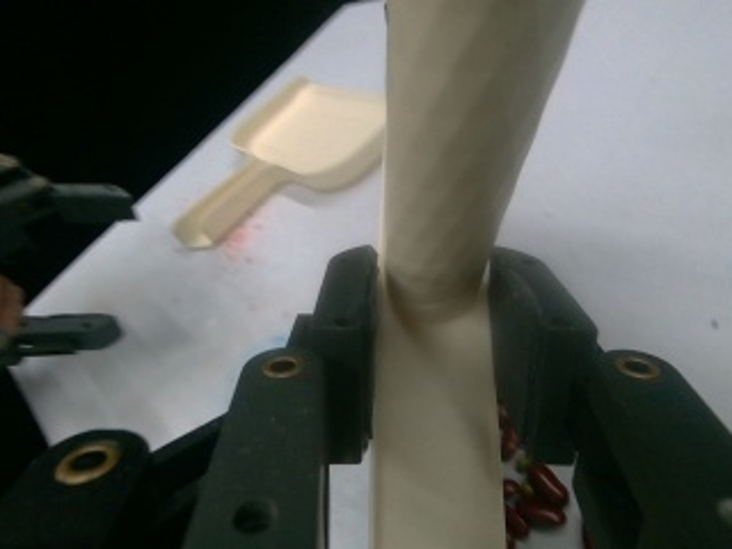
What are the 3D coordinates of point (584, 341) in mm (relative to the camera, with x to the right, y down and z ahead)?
(33, 10, 74)

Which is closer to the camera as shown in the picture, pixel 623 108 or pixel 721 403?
pixel 721 403

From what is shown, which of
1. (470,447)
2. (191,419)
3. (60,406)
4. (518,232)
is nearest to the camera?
(470,447)

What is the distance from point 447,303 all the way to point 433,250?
17mm

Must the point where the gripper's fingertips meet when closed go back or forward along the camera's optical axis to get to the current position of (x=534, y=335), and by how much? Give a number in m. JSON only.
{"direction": "back", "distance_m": 0.035}

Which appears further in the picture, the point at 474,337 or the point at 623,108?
the point at 623,108

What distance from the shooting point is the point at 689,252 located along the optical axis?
18.6 cm

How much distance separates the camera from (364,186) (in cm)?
31.9

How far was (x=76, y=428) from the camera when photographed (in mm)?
299

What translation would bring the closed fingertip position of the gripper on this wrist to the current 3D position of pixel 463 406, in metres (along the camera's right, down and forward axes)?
(0.003, 0.018, -0.021)

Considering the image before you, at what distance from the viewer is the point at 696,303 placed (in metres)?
0.172

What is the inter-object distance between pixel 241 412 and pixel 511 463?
131mm

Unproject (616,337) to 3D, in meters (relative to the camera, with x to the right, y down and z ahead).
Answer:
(0.093, 0.023, 0.178)

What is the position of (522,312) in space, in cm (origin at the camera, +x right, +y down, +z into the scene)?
(2.7, 0.6, 8.3)

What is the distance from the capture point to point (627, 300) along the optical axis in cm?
18.5

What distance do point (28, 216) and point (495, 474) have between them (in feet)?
0.908

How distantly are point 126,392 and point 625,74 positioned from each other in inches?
13.39

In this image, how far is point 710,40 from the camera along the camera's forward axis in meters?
0.256

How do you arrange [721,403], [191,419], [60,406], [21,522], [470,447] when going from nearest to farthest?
1. [21,522]
2. [470,447]
3. [721,403]
4. [191,419]
5. [60,406]

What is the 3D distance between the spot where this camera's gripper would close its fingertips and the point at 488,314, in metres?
0.014

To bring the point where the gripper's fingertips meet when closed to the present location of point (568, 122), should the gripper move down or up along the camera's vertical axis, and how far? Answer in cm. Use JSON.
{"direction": "up", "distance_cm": 9.0}

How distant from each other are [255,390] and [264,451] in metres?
0.013

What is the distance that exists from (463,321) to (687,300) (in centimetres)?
12.1

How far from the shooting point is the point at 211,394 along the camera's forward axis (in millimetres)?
263

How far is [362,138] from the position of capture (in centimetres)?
35.8

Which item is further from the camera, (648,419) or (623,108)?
(623,108)

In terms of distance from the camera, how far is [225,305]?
1.013ft
